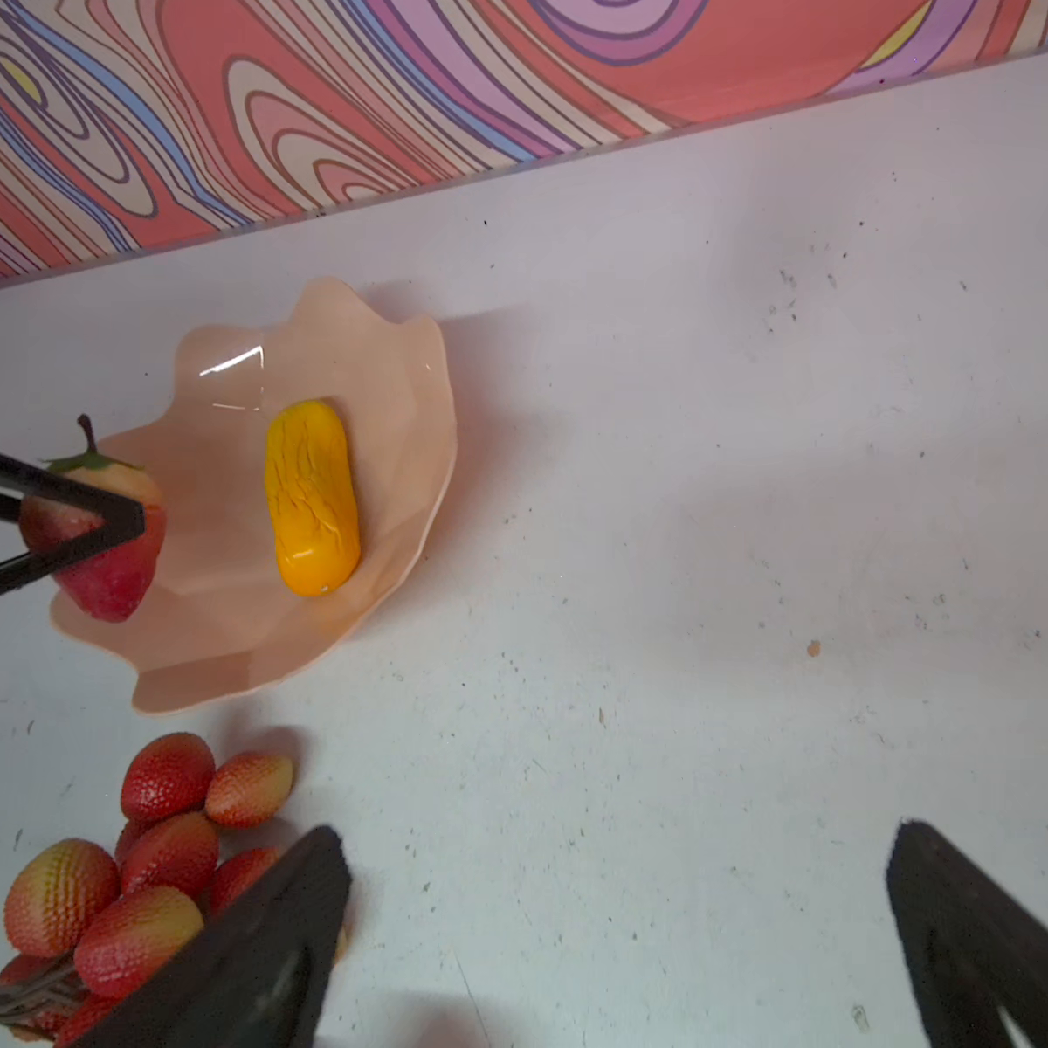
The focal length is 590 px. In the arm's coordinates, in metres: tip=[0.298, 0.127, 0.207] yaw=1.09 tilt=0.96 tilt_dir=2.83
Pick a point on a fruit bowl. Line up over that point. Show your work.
Fruit bowl: pixel (220, 635)
Spot straight below the gripper: (708, 843)
Error right in the picture ≈ -0.266 m
Error up in the picture ≈ 0.104 m
Picture right, in the arm's axes = (cos(yaw), sin(yaw)) = (cos(1.09), sin(1.09)) = (0.462, 0.887)
Picture up, in the arm's axes = (-sin(yaw), cos(yaw)) = (-0.887, 0.462)
Move = error right × picture right + error up × picture up = -0.266 × (0.462, 0.887) + 0.104 × (-0.887, 0.462) = (-0.215, -0.188) m
New position = tip + move = (0.298, 0.127) + (-0.215, -0.188) = (0.083, -0.061) m
Distance to move = √((-0.215)² + (-0.188)²) = 0.286 m
Lined up already (within 0.02 m)? 0.286 ≥ 0.02, so no
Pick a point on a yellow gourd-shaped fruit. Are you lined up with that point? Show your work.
Yellow gourd-shaped fruit: pixel (307, 467)
Spot straight below the gripper: (708, 843)
Error right in the picture ≈ -0.214 m
Error up in the picture ≈ 0.188 m
Picture right, in the arm's axes = (cos(yaw), sin(yaw)) = (cos(1.09), sin(1.09)) = (0.462, 0.887)
Picture up, in the arm's axes = (-sin(yaw), cos(yaw)) = (-0.887, 0.462)
Move = error right × picture right + error up × picture up = -0.214 × (0.462, 0.887) + 0.188 × (-0.887, 0.462) = (-0.266, -0.103) m
New position = tip + move = (0.298, 0.127) + (-0.266, -0.103) = (0.032, 0.024) m
Distance to move = √((-0.266)² + (-0.103)²) = 0.285 m
Lined up (within 0.02 m)? 0.285 ≥ 0.02, so no
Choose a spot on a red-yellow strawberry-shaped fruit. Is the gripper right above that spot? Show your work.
Red-yellow strawberry-shaped fruit: pixel (63, 889)
Spot straight below the gripper: (708, 843)
Error right in the picture ≈ -0.258 m
Error up in the picture ≈ -0.013 m
Picture right, in the arm's axes = (cos(yaw), sin(yaw)) = (cos(1.09), sin(1.09)) = (0.462, 0.887)
Picture up, in the arm's axes = (-sin(yaw), cos(yaw)) = (-0.887, 0.462)
Move = error right × picture right + error up × picture up = -0.258 × (0.462, 0.887) + (-0.013) × (-0.887, 0.462) = (-0.108, -0.235) m
New position = tip + move = (0.298, 0.127) + (-0.108, -0.235) = (0.190, -0.108) m
Distance to move = √((-0.108)² + (-0.235)²) = 0.259 m
Lined up (within 0.02 m)? 0.259 ≥ 0.02, so no
